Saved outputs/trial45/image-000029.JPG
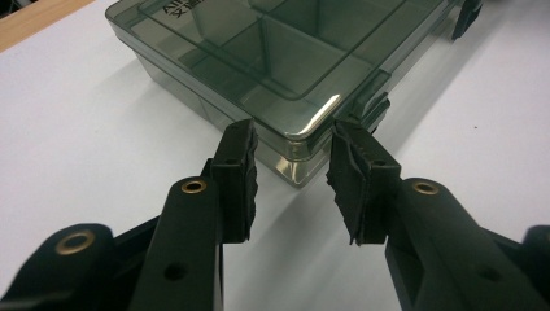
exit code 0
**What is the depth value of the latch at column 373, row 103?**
10.6 centimetres

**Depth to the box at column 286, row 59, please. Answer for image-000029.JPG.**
10.7 centimetres

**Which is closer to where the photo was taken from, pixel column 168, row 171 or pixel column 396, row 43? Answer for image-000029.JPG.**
pixel column 396, row 43

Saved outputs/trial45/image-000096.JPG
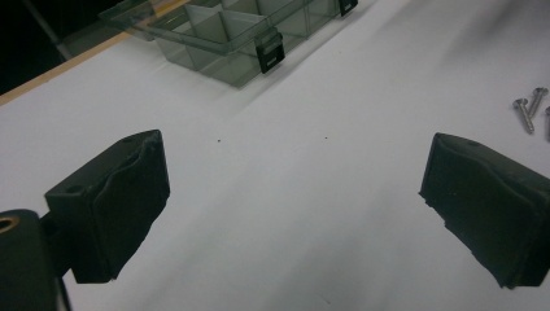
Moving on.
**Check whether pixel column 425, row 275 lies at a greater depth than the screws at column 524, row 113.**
no

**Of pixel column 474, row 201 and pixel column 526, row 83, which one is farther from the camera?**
pixel column 526, row 83

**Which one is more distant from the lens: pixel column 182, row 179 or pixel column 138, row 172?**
pixel column 182, row 179

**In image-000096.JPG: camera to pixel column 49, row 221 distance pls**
6.3 centimetres

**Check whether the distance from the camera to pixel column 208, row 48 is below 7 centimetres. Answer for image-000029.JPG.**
no

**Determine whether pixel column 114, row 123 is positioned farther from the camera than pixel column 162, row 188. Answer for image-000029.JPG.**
yes

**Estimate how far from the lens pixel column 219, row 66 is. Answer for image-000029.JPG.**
11.4 centimetres

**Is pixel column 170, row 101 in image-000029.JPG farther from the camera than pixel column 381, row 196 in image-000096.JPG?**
yes

